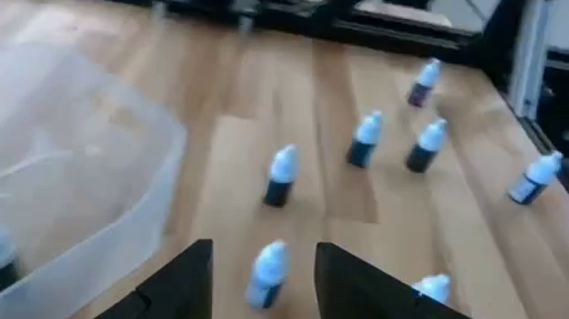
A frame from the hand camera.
Query: The bottle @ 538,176: which way does the white cap @ 286,157 have to move to get there, right or left?
Result: Right.
Query: Moving the gripper 0.4 m ahead, are its fingertips carried past the bottle?
Result: Yes.
